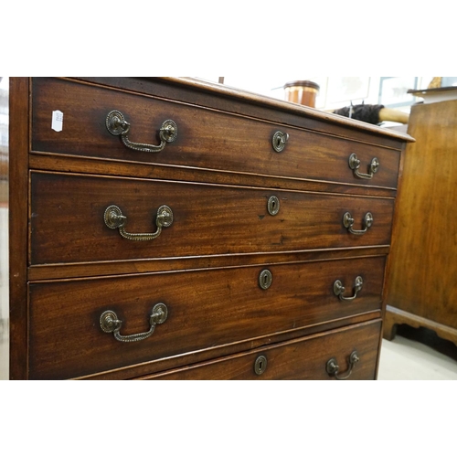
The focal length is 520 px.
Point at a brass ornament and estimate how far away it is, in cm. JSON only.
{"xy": [123, 131], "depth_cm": 91.3}
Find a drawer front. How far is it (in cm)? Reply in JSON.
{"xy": [196, 138], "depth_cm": 99.7}
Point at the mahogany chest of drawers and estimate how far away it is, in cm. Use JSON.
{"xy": [194, 231], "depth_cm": 102.0}
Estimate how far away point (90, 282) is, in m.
0.924
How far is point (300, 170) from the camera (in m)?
1.153
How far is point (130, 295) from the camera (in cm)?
96.6
